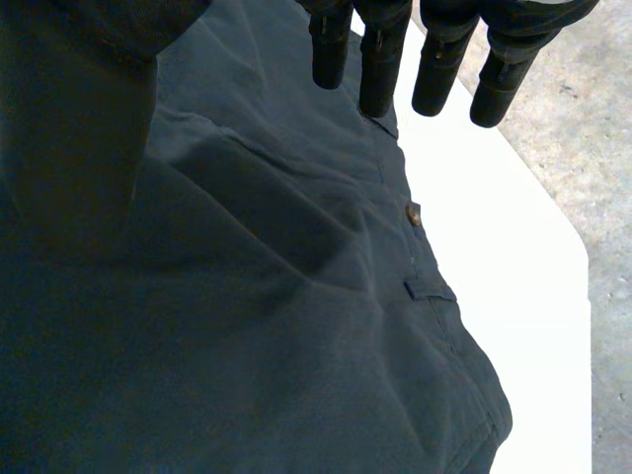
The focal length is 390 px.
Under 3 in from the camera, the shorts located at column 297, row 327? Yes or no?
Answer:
no
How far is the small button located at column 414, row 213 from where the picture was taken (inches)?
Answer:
Looking through the camera, the small button located at column 414, row 213 is about 12.4 in away.
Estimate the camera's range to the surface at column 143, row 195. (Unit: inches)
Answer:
The range from the camera to the surface at column 143, row 195 is 5.2 in.
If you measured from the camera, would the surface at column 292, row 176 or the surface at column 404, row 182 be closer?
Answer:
Measured from the camera, the closer of the surface at column 292, row 176 and the surface at column 404, row 182 is the surface at column 292, row 176.
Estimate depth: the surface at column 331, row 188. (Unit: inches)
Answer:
The surface at column 331, row 188 sits 9.6 in from the camera.
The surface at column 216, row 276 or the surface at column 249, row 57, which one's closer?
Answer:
Looking at the surface at column 249, row 57 and the surface at column 216, row 276, what sits nearer the lens is the surface at column 216, row 276.
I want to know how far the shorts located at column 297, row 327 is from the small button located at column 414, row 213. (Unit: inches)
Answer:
The segment joining the shorts located at column 297, row 327 and the small button located at column 414, row 213 has a length of 7.9 in.
